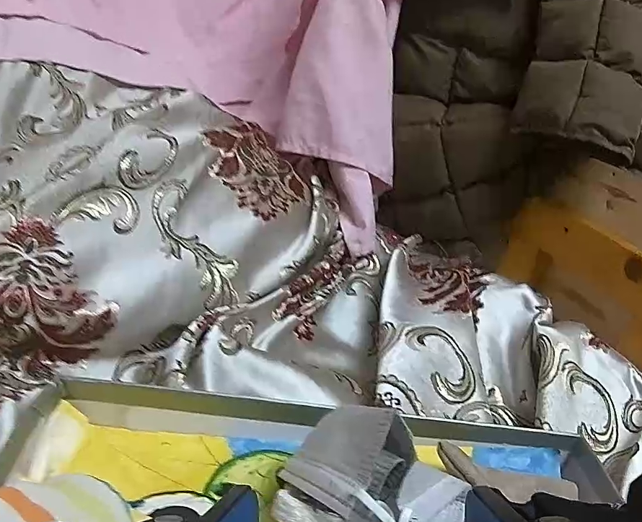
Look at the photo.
Estimate, in the real 3D scene, the distance from the spot at (x=344, y=233) to the spot at (x=353, y=450). Use a full sentence.

A string stretched from the spot at (x=344, y=233) to the spot at (x=353, y=450) would measure 39.5 cm.

How far is the spot at (x=344, y=233) from me, looking through this camera? Use a full sentence.

The camera is separated from the spot at (x=344, y=233) by 58.5 cm.

Please tell me the depth of the spot at (x=475, y=71) as seen from the camera. Use a full sentence.

By my estimate, the spot at (x=475, y=71) is 62.9 cm from the camera.

What's the range from the camera to the spot at (x=353, y=450)? Use a full sentence.

From the lens, the spot at (x=353, y=450) is about 20.5 cm away.

